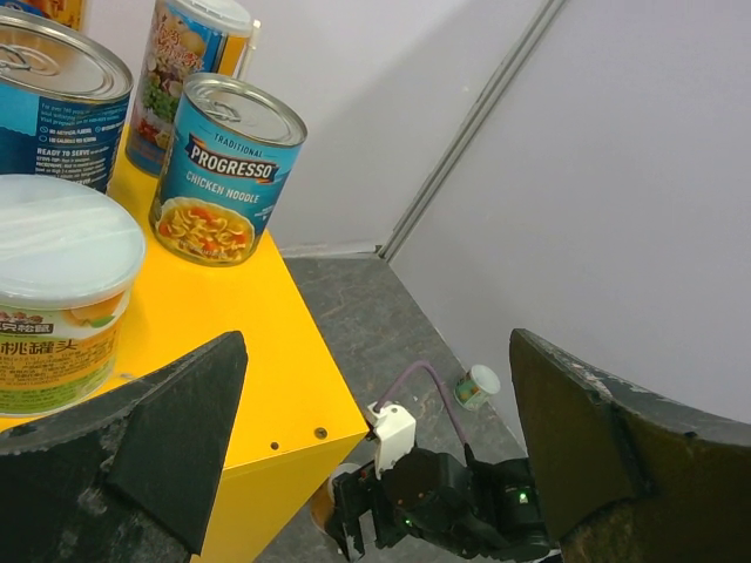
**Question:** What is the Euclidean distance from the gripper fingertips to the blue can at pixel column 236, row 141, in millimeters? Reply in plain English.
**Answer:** 190 mm, roughly.

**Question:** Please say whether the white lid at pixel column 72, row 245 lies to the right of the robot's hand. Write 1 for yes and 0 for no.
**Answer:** 0

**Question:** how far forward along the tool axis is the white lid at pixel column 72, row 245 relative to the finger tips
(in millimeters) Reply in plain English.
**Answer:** Approximately 51 mm.

